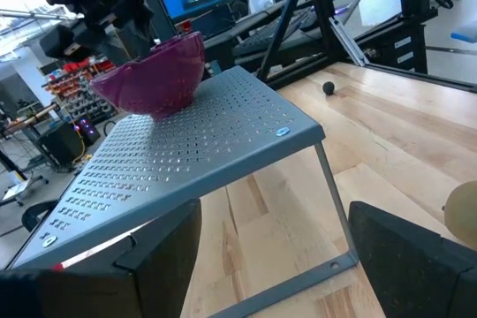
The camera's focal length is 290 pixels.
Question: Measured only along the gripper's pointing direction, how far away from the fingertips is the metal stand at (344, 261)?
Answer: around 11.2 centimetres

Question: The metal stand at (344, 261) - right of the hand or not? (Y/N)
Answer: Y

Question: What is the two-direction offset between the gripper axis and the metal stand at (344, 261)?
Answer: 7.4 centimetres right, 11.5 centimetres down

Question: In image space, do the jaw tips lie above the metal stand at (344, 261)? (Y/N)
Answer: Y

